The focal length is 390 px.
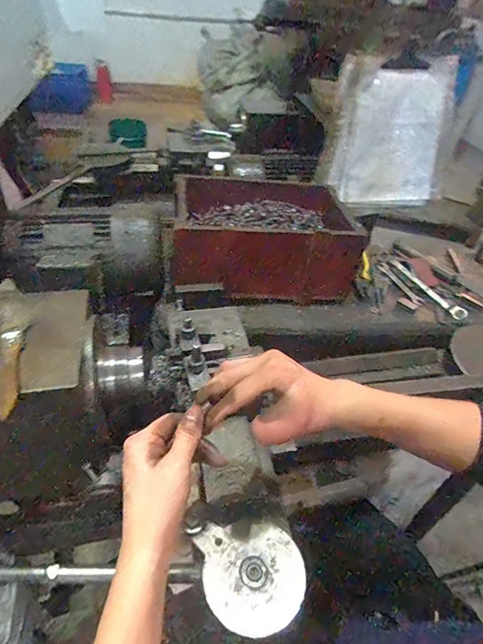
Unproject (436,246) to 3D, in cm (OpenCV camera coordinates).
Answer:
(49.1, -19.0, 98.5)

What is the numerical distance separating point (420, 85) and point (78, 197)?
74.5 cm

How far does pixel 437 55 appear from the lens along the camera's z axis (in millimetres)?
689

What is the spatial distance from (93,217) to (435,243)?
822mm

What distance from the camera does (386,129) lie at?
0.874 meters

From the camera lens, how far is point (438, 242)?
1001 mm

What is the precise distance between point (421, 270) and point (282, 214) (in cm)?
36.3

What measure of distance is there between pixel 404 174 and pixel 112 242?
0.708 m

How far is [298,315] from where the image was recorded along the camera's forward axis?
79.1cm

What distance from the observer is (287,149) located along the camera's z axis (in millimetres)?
1020

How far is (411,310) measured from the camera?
808 mm

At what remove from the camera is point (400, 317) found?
79.9 centimetres

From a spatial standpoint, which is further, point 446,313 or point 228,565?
point 446,313

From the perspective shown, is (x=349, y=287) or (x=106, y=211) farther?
(x=349, y=287)

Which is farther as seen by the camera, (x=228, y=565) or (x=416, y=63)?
(x=416, y=63)

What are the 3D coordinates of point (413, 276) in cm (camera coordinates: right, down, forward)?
(39.4, -10.5, 89.3)

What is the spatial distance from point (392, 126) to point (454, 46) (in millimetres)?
227

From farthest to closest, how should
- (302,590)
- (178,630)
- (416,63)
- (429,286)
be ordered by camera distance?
(429,286), (416,63), (302,590), (178,630)

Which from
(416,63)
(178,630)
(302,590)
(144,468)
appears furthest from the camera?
(416,63)

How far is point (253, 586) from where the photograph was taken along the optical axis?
376mm

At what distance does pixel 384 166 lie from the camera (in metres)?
0.928

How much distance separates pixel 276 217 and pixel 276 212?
0.011 m

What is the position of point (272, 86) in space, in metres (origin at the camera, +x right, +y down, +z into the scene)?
(0.091, -0.688, 1.142)
